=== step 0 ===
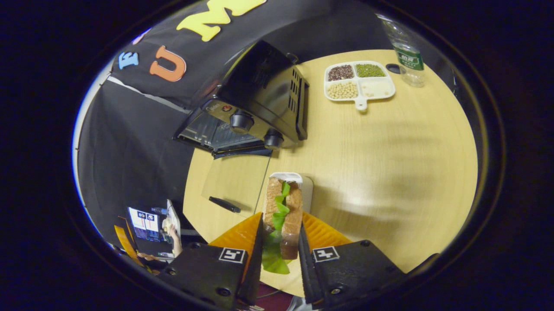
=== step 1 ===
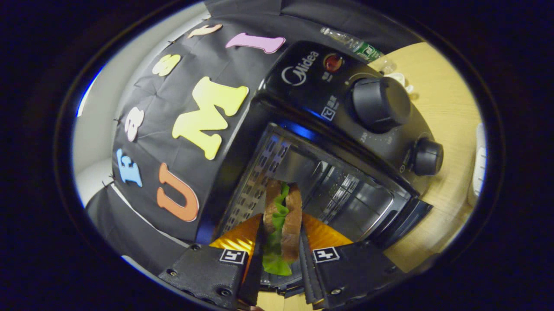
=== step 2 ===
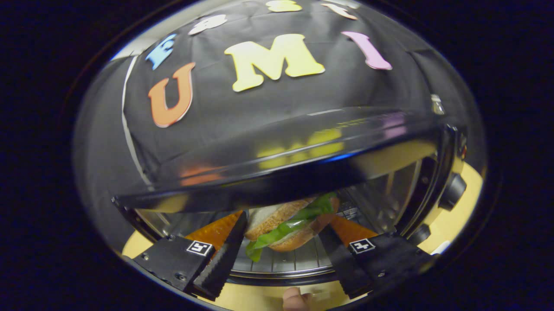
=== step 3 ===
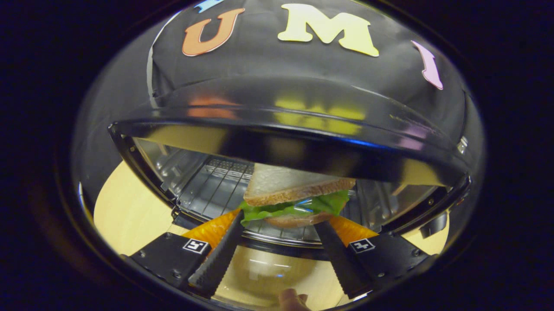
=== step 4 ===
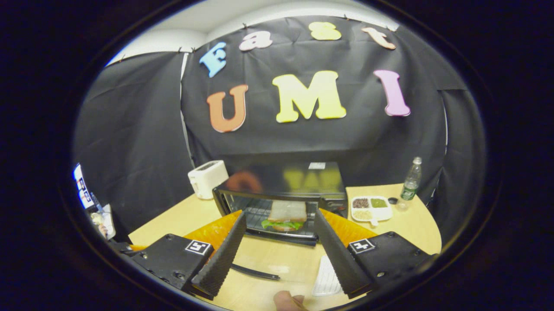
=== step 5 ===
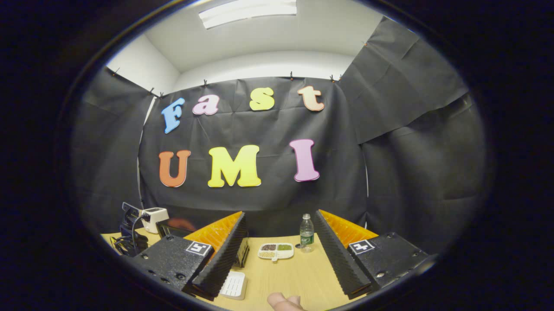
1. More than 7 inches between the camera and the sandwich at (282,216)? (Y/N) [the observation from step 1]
N
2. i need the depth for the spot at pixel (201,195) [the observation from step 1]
22.0 inches
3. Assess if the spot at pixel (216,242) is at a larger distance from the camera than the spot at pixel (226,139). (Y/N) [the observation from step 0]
N
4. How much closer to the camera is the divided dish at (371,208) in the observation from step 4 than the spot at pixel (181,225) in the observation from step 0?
15.8 inches
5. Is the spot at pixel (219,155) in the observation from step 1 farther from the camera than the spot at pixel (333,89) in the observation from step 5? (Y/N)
N
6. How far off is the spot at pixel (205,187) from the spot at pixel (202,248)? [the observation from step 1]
22.6 inches
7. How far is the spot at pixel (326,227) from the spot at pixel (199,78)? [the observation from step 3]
20.0 inches
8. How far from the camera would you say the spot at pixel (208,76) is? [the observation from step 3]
12.7 inches
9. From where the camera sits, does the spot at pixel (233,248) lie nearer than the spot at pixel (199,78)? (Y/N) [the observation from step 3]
Y
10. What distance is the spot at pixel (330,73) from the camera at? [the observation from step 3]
13.9 inches
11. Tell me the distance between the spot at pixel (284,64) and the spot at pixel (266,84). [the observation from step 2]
4.8 inches
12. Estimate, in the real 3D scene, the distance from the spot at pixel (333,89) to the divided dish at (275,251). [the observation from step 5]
55.9 inches
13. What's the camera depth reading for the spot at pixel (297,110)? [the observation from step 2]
18.6 inches
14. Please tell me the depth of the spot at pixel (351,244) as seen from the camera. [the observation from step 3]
2.7 inches
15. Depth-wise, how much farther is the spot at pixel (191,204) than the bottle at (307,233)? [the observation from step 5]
10.5 inches
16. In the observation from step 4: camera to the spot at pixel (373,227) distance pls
12.5 inches
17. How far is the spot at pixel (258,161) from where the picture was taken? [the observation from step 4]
31.7 inches
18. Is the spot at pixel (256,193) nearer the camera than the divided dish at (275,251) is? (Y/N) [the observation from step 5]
N
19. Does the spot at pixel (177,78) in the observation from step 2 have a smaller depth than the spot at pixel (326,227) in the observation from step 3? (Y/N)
N
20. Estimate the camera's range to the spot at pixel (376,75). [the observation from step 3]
11.9 inches
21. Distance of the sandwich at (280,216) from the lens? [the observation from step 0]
4.4 inches
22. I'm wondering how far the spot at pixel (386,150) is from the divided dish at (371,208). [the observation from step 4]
14.7 inches
